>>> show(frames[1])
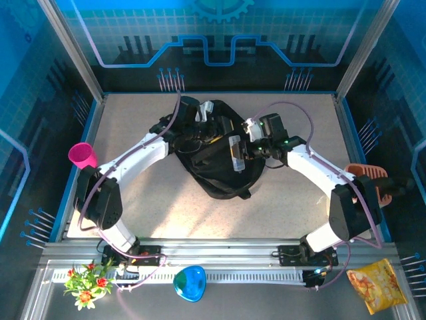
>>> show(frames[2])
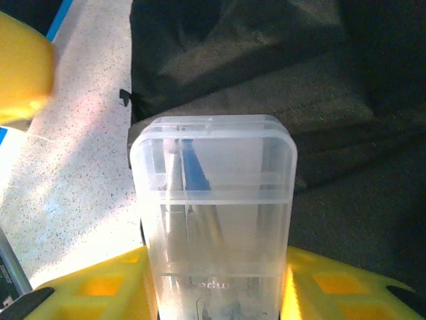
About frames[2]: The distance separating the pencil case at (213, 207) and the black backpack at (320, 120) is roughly 4.4 inches.
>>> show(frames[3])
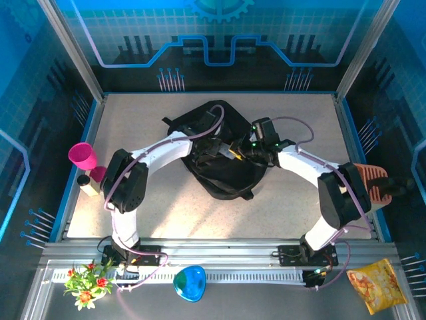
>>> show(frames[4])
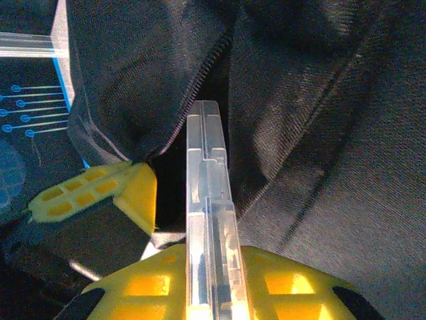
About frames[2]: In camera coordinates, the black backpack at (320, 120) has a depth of 6.1 inches.
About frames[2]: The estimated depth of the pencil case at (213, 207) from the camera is 2.7 inches.
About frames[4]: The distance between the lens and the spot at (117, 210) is 4.9 inches.
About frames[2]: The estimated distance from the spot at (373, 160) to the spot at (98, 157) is 13.5 inches.
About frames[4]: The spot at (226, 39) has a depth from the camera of 3.9 inches.
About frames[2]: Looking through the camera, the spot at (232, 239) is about 2.8 inches away.
